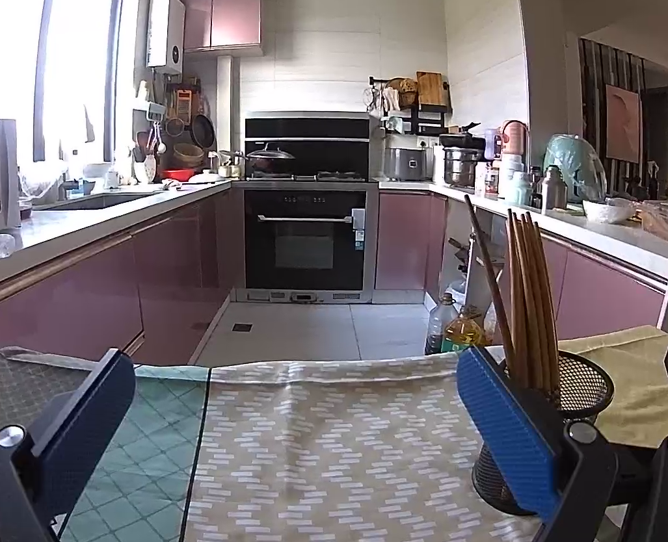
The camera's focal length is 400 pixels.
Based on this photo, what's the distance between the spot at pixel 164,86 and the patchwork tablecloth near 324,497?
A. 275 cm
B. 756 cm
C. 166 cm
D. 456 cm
A

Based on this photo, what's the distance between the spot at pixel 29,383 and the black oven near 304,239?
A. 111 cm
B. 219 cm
B

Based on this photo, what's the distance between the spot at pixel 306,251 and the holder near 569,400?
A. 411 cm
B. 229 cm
B

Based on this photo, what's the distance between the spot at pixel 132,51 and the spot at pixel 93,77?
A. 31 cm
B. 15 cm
A

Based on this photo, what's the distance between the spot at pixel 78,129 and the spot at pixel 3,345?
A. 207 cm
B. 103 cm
B

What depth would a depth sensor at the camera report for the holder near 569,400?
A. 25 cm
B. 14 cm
A

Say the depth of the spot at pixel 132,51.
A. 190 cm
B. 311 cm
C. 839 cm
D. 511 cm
A

